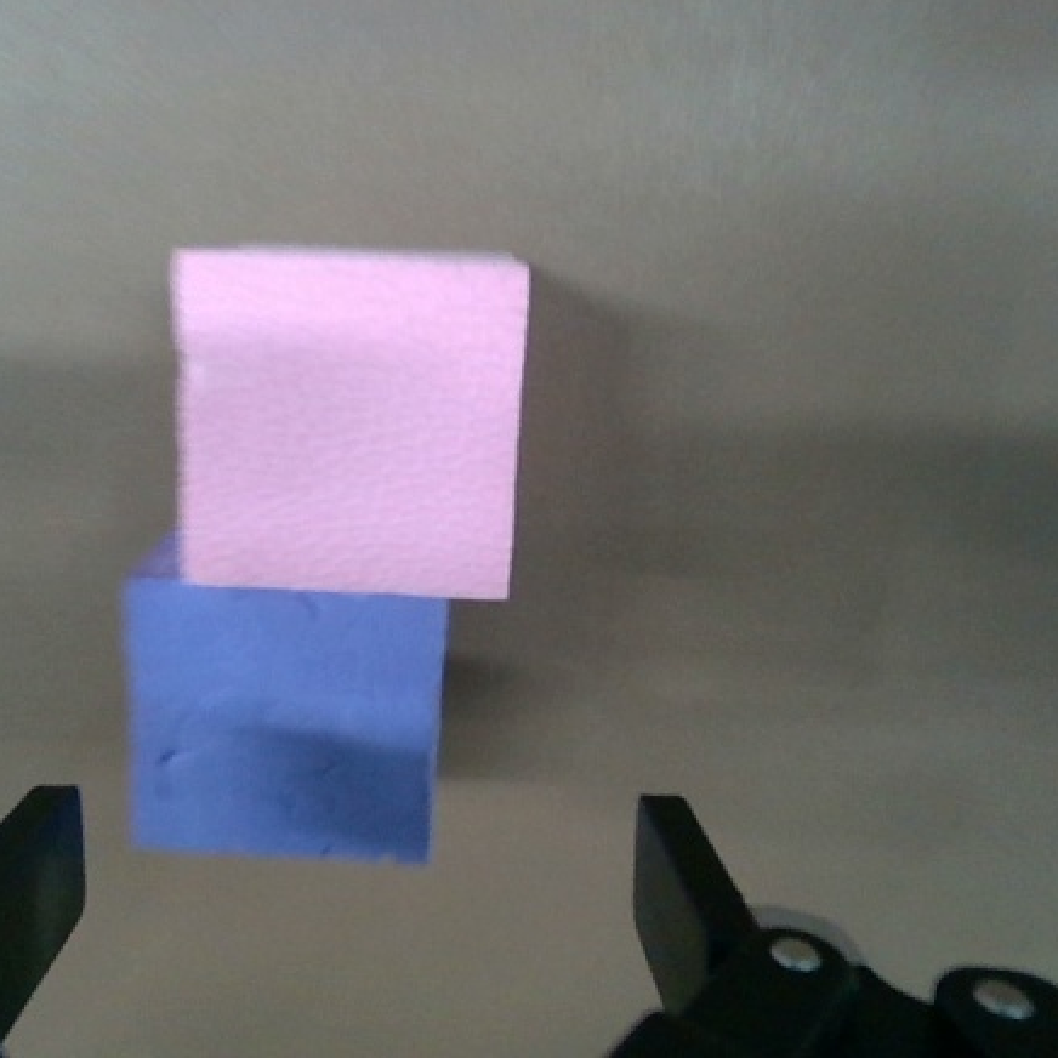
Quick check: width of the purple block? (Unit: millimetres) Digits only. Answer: 61
